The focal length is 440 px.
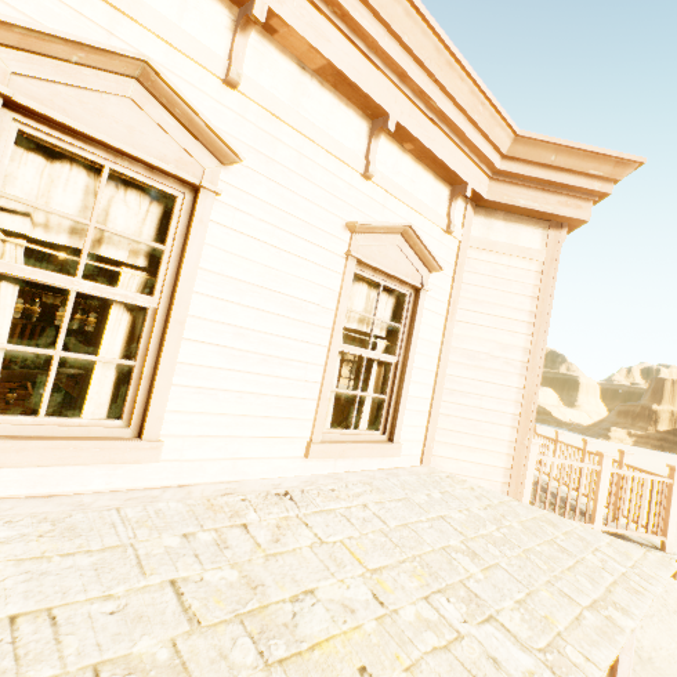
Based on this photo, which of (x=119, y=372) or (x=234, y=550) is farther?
(x=119, y=372)

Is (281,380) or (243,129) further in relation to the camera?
(281,380)

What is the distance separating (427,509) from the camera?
4.04 metres

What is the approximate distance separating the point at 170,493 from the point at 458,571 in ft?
6.92

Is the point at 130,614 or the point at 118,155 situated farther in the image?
the point at 118,155

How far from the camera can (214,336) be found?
126 inches

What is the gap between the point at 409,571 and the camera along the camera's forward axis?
303cm

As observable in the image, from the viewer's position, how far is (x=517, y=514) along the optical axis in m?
4.66

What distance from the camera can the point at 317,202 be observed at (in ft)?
12.2

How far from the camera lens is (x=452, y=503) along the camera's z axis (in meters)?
4.35

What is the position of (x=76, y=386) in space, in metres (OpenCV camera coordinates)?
(-6.11, 1.12, 11.11)

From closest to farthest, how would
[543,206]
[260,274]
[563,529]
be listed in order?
[260,274] < [563,529] < [543,206]

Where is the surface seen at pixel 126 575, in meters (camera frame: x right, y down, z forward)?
(-1.02, 1.15, 2.27)

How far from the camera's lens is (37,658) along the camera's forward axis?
177 centimetres

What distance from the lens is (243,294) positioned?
10.9ft

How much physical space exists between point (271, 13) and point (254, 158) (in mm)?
955

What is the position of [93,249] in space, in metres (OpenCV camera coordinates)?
(-1.54, -0.57, 2.98)

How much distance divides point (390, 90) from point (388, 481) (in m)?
3.64

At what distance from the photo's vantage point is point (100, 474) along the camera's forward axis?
2.80m

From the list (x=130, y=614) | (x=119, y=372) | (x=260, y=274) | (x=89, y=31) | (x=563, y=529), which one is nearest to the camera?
(x=130, y=614)

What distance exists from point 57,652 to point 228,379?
69.8 inches

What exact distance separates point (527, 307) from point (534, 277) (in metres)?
0.39

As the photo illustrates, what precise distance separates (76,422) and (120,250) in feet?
3.56
